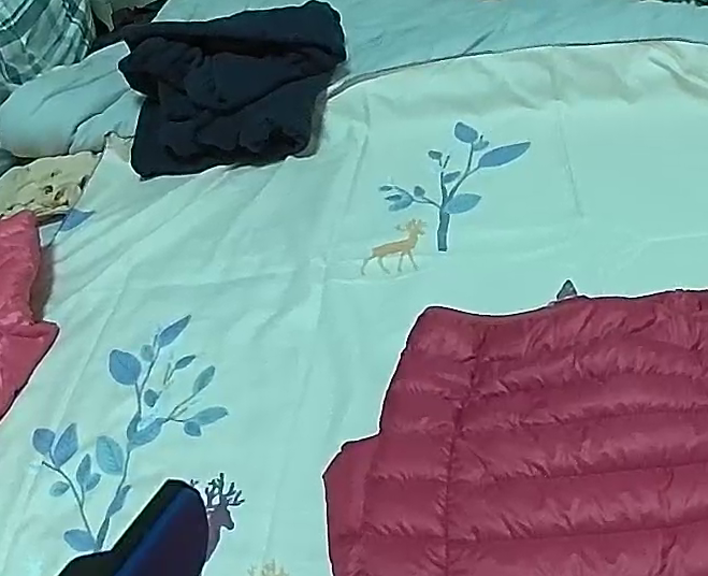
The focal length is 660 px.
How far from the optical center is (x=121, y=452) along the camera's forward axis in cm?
53.8

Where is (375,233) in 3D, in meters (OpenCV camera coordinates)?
(0.021, -0.055, 0.672)

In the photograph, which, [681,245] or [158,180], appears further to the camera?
[158,180]

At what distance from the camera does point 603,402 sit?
351 mm

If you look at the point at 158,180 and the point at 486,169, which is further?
the point at 158,180

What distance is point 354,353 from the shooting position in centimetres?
55.8

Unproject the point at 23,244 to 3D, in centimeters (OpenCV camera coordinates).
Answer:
(-40.9, -5.2, 73.7)

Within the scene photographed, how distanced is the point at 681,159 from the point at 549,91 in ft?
0.652

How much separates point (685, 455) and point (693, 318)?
0.119m

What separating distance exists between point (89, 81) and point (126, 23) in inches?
18.36

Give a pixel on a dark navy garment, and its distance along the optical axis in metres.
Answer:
[230, 86], 0.814 metres

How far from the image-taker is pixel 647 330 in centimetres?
38.7

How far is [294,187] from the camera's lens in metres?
0.784

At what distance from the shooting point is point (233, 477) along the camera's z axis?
1.608 ft

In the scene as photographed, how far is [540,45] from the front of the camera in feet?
2.510

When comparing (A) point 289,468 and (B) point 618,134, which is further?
(B) point 618,134

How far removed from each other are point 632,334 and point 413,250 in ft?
0.945

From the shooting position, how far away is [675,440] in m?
0.319
